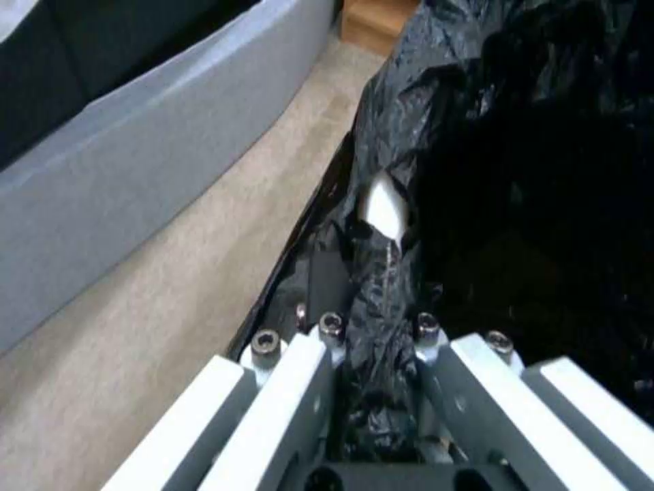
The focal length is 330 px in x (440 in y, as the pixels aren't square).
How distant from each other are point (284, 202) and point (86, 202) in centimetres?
31.0

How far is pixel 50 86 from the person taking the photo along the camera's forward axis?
38.2 cm

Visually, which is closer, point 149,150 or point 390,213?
point 390,213

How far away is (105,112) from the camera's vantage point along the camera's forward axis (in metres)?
0.44

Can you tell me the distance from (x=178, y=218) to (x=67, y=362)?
22.8 centimetres

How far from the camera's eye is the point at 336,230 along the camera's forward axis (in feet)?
0.40

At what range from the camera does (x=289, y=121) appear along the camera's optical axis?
29.82 inches

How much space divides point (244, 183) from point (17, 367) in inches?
15.39

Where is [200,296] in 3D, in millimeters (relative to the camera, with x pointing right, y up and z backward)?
(-199, -61, -526)

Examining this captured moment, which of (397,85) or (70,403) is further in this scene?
(70,403)

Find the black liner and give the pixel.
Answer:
[381, 320]

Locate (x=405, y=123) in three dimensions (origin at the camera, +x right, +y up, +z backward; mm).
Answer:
(30, 35, -128)

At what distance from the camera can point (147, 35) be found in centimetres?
46.8

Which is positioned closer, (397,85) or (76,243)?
(397,85)

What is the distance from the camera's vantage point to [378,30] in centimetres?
90.9

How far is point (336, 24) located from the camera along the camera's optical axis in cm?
97.2

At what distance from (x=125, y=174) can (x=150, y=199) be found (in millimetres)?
59

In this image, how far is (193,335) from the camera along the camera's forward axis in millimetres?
494
